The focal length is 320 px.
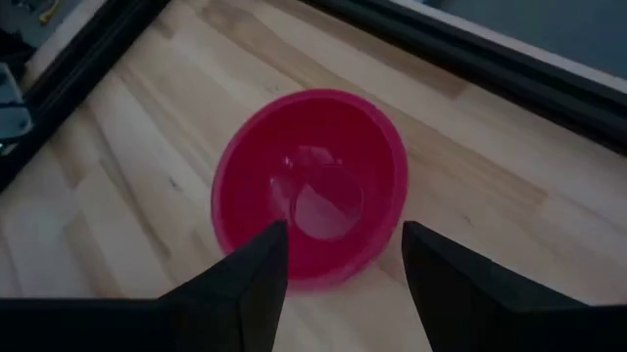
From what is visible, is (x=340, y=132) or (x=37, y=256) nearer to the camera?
(x=340, y=132)

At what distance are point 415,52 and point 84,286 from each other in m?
0.339

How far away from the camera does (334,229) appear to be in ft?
0.674

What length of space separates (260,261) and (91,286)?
284 mm

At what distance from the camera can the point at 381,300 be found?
7.40 inches

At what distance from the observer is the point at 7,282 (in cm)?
32.0

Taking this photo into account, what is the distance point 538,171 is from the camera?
180 mm

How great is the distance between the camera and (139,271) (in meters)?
0.262

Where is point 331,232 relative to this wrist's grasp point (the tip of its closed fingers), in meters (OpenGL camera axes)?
(0.000, -0.017, -0.097)

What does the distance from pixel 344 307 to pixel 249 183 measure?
98 mm

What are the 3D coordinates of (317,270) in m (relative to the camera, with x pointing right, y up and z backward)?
(0.001, -0.048, -0.164)

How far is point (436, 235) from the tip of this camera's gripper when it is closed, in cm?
3.0

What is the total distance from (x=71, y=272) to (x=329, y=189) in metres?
0.261

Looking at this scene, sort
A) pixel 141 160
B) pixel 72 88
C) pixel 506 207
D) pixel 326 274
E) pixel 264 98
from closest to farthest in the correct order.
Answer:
1. pixel 326 274
2. pixel 506 207
3. pixel 264 98
4. pixel 141 160
5. pixel 72 88

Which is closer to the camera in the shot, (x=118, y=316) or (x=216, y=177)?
(x=118, y=316)

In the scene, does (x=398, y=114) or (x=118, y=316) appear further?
(x=398, y=114)

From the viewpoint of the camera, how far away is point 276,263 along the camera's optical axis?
3.20 inches

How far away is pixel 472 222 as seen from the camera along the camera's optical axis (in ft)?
0.603

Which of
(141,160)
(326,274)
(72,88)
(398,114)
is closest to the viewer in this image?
(326,274)

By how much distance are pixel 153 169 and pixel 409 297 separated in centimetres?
24.6

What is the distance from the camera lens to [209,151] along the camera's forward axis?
27.7 cm

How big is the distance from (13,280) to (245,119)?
292 millimetres

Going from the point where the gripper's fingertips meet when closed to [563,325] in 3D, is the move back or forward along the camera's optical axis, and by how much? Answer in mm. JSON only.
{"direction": "back", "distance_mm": 65}

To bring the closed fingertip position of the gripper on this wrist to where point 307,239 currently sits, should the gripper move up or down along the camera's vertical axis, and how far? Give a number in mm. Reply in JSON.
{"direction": "down", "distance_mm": 21}

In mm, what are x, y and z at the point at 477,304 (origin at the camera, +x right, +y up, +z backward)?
(33, -26, -64)

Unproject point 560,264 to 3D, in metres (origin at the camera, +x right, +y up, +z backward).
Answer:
(0.127, -0.045, -0.162)

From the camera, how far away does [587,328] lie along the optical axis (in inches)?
1.61
